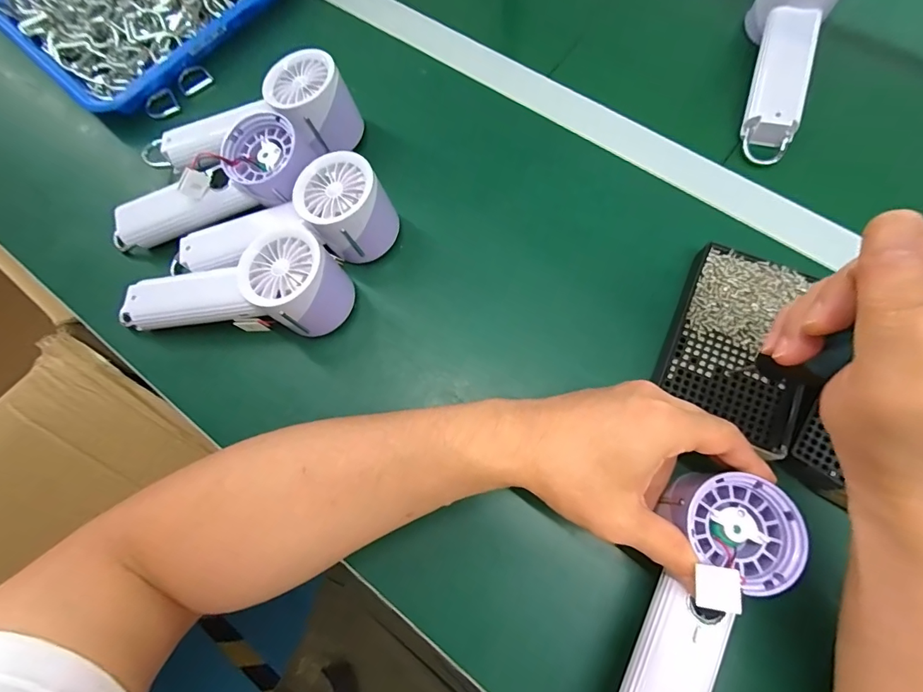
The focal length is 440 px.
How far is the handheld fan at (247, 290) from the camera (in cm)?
34.2
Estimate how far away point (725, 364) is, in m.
0.306
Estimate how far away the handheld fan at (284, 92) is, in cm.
39.0
